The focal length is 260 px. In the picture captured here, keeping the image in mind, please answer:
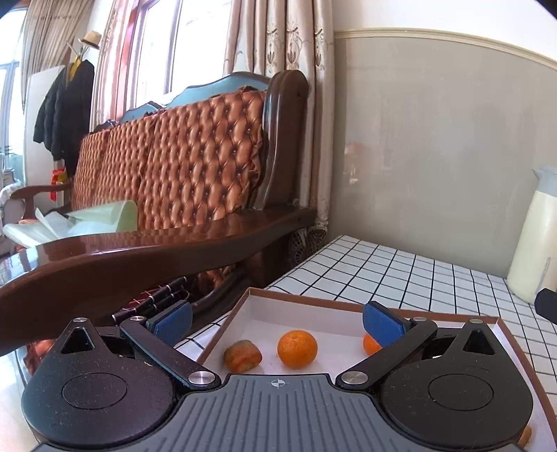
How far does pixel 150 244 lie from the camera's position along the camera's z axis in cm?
27.7

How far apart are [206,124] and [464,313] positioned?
2.282 feet

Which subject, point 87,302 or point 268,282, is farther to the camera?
point 268,282

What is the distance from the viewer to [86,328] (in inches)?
2.84

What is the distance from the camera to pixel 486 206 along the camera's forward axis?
1.470ft

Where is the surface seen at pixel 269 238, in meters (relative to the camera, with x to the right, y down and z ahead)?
(-0.015, -0.003, 0.470)

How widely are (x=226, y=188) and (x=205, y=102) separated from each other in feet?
0.915

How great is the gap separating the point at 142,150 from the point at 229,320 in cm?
80.2

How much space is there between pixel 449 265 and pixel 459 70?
0.463 meters

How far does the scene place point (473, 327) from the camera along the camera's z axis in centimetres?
7.5

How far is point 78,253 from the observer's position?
206 millimetres

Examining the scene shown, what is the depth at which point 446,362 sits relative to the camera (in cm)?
5.9

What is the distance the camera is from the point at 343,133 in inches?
23.91

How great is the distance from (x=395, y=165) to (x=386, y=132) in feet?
0.270

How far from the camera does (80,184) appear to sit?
119.7 cm

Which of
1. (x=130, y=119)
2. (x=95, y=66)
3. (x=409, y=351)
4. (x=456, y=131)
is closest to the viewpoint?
(x=409, y=351)

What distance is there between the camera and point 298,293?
382 mm

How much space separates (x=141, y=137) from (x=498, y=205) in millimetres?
1113

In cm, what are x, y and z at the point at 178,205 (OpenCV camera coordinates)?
(-26.0, -9.0, 64.3)

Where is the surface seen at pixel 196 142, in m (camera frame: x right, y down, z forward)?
(-0.214, -0.256, 0.624)

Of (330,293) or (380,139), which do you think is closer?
(330,293)

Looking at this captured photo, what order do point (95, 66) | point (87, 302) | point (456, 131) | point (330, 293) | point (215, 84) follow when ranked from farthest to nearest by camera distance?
point (95, 66) > point (215, 84) > point (456, 131) > point (330, 293) > point (87, 302)

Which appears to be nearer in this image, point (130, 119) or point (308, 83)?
point (308, 83)
